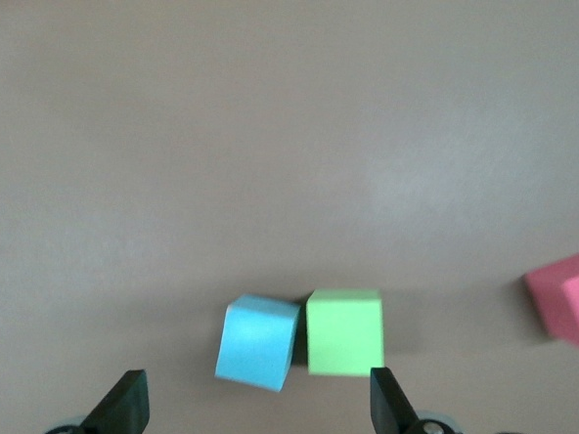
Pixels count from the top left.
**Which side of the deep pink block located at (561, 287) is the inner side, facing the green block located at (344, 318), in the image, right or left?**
left

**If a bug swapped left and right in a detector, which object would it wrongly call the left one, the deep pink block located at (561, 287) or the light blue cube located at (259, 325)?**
the deep pink block

